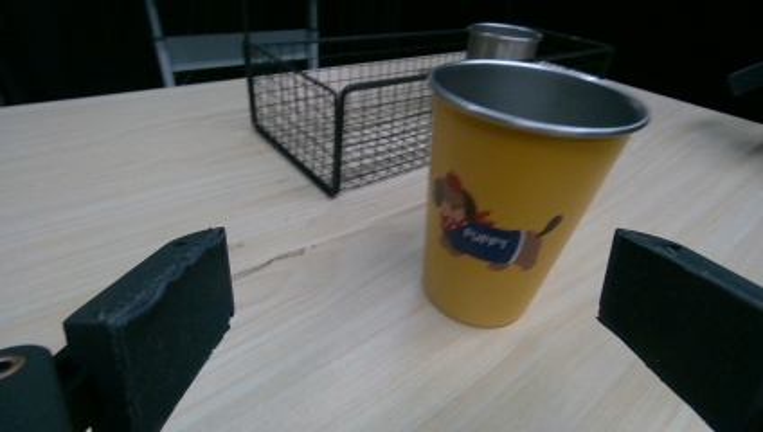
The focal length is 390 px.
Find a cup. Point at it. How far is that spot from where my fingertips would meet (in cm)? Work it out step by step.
Where the fingertips would meet: pixel (414, 242), depth ≈ 11.4 cm
Cup: pixel (533, 125), depth ≈ 12.3 cm
Ahead = object depth − fingertip depth = 12.3 − 11.4 = 0.9 cm
Right of the fingertips ≈ 3.9 cm
Down from the fingertips ≈ -3.6 cm
Total distance = √(ahead² + right² + down²) = √(0.9² + 3.9² + (-3.6)²) = 5.4 cm
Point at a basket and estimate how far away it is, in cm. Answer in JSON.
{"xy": [341, 94], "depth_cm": 24.1}
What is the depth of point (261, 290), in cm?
21.0
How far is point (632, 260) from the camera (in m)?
0.084
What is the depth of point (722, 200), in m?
0.325
